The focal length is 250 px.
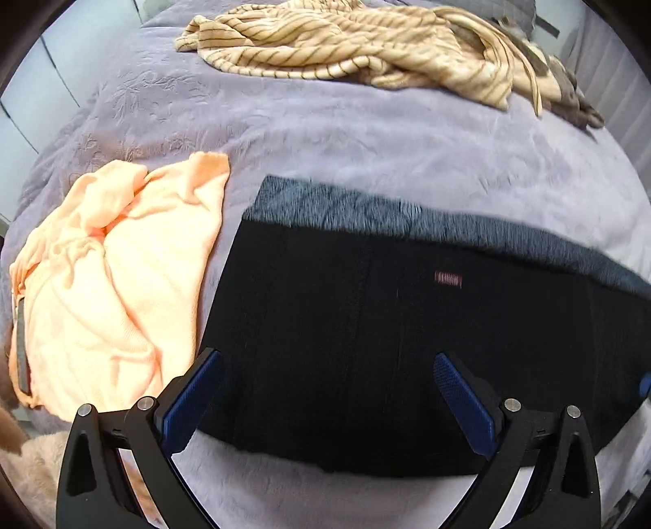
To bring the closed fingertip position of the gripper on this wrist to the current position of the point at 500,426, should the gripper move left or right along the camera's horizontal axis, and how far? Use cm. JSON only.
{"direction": "right", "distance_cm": 5.9}

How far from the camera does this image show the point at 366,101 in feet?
0.93

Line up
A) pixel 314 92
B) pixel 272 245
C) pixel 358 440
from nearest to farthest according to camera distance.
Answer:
pixel 358 440 → pixel 272 245 → pixel 314 92

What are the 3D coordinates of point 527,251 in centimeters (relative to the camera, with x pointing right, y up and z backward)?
(20.9, 2.4, -20.0)

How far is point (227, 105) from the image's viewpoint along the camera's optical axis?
28.3 cm

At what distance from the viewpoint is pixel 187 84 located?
28.7cm

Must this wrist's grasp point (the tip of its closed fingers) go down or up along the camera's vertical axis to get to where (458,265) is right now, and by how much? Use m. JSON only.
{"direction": "up", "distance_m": 0.042}

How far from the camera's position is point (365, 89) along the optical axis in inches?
11.75

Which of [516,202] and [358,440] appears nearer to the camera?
[358,440]

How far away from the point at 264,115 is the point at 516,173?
1.128 feet

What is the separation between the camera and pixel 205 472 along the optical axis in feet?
0.47

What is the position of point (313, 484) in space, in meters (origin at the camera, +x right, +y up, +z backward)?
(-0.011, -0.162, -0.143)

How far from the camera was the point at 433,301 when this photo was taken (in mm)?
185

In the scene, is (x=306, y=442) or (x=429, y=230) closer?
(x=306, y=442)

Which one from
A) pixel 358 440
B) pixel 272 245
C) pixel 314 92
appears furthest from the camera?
pixel 314 92

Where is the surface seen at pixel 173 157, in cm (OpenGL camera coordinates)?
(-19.1, 14.5, -24.5)

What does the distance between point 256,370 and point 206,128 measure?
0.30 metres

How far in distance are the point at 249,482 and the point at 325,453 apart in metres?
0.07

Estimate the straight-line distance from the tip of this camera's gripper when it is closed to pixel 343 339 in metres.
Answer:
0.05

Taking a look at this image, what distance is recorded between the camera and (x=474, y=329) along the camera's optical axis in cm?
17.5

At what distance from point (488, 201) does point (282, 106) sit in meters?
0.28

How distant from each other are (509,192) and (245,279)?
1.008ft

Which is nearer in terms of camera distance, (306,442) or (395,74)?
(306,442)

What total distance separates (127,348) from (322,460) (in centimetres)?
18.8

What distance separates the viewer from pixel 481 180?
0.787ft

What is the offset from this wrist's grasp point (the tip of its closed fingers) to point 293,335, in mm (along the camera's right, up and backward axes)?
(-24, -9, -45)

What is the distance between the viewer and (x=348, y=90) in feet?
0.97
